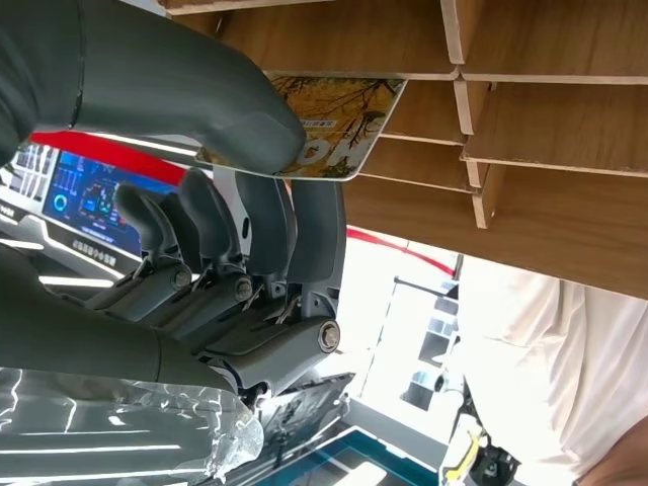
Question: what is distance of the card to the camera
(Unit: inches) Round it. Answer in JSON.
Answer: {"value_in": 5}

Question: Estimate depth: the surface at [281, 47]. (Unit: inches) Round it. Answer in JSON.
Answer: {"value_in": 6}

